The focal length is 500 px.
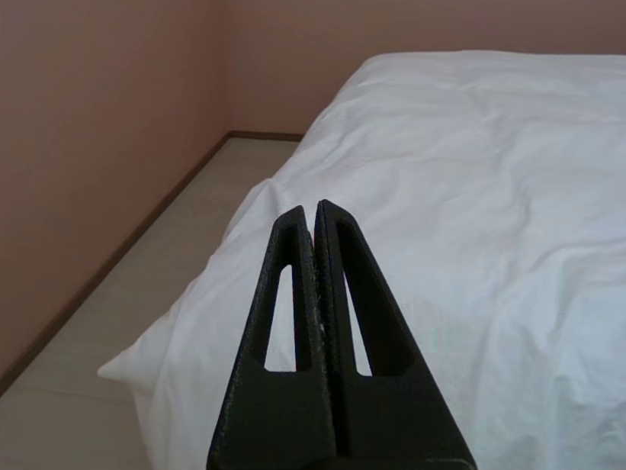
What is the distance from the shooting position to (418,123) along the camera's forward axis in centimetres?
111.8

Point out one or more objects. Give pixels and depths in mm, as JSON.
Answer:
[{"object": "floor", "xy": [74, 401], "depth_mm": 1165}]

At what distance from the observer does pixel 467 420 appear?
1.761 feet

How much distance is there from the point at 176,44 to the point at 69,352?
53.51 inches

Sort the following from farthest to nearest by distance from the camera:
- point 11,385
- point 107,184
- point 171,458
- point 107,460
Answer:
point 107,184
point 11,385
point 107,460
point 171,458

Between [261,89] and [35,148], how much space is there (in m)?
1.707

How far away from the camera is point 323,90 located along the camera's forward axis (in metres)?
2.748

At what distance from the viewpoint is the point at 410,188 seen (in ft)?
2.649

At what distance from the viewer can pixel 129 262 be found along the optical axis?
172.0 cm

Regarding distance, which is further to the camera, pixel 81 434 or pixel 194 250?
pixel 194 250

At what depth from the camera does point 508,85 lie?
4.784 ft

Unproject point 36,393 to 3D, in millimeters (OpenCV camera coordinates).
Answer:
(-699, 401, 1183)

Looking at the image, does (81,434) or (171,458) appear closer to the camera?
(171,458)

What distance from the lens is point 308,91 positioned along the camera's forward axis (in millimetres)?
2765

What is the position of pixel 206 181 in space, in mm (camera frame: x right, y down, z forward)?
(-517, -260, 2355)

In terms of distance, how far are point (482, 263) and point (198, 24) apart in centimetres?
209.4

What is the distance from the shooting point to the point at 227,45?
267.3 cm

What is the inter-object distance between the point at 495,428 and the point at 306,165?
54.8 centimetres
